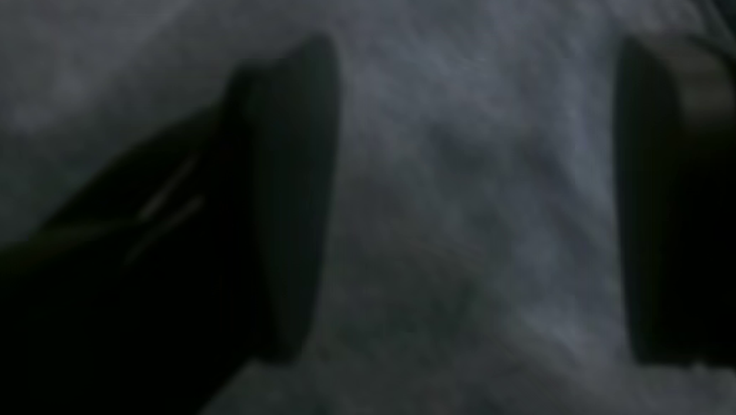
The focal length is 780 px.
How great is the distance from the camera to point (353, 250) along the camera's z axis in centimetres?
19.8

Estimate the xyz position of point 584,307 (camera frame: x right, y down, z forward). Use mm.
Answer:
(58, 27, 204)

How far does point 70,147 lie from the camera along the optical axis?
18.2cm

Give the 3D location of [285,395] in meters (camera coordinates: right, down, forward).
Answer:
(-0.018, 0.044, 0.196)

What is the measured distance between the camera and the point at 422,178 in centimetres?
20.3

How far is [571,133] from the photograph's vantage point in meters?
0.20

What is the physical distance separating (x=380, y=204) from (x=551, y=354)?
0.196 ft

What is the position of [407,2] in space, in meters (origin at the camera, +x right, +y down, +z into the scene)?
(0.010, -0.052, 0.195)

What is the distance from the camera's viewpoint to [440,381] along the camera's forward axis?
20.2 cm

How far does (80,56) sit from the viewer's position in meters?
0.18

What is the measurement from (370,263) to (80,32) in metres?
0.09

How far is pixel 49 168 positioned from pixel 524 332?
0.391 feet

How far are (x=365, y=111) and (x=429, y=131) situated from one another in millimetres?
18

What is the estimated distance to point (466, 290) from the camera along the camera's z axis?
0.20m

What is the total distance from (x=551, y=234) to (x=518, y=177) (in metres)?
0.02

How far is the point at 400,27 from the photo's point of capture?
0.20 metres

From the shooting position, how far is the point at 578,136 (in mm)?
202

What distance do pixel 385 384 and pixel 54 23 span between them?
11.5 cm
